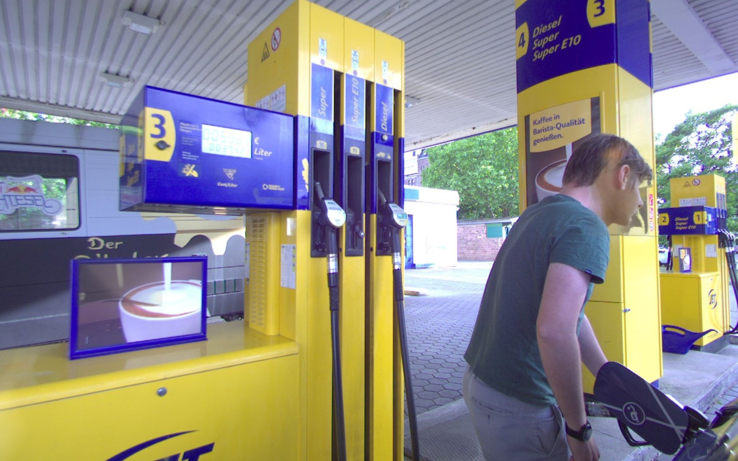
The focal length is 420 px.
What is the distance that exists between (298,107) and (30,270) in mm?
4151

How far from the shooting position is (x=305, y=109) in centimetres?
169

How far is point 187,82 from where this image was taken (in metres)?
1.26

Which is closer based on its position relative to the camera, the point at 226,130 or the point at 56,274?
the point at 226,130

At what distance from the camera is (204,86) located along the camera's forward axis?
124 centimetres

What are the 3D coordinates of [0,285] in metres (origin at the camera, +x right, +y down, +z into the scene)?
(-3.50, 0.51, 4.03)

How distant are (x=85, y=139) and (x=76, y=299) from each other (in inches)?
65.0

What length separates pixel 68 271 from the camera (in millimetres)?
4322

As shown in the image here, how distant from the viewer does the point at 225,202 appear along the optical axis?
57.6 inches

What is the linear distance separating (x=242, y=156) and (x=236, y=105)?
30 cm

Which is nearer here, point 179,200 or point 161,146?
point 161,146

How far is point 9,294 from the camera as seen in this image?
161 inches

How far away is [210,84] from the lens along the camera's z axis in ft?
3.75

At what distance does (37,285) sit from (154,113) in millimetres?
3948

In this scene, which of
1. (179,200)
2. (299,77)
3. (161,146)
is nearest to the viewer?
(161,146)

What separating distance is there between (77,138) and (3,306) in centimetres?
175

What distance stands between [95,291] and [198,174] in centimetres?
413

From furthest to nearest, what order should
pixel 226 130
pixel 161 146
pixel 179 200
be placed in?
pixel 226 130 > pixel 179 200 > pixel 161 146

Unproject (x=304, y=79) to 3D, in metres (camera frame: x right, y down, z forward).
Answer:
(-0.26, -0.59, 1.70)

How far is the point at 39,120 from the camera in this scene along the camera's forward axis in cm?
435

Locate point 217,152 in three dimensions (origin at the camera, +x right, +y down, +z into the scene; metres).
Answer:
(-0.46, -0.23, 1.27)

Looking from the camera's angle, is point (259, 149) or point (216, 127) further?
point (259, 149)

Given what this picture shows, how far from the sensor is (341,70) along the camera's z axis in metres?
1.45
